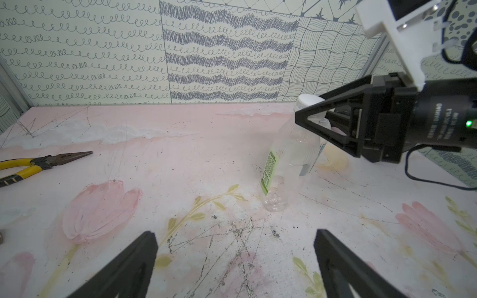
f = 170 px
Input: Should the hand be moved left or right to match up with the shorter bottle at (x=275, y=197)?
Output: My answer: right.
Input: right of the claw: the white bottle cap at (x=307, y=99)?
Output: yep
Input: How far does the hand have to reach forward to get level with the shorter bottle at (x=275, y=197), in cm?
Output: Looks like 17.3 cm.
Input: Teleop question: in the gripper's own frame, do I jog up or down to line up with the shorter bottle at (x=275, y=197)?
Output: In the gripper's own frame, the vertical direction toward the shorter bottle at (x=275, y=197) is down.
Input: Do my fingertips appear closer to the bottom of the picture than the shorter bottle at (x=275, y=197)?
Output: Yep.
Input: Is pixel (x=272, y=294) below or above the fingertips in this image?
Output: Pixel (x=272, y=294) appears below the fingertips in the image.
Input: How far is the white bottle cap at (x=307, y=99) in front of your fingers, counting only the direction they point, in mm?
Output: The white bottle cap at (x=307, y=99) is 150 mm ahead.
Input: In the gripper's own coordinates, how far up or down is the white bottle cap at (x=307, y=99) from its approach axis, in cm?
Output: The TCP, moving up or down in gripper coordinates to center on the white bottle cap at (x=307, y=99), needs to go 4.0 cm up.
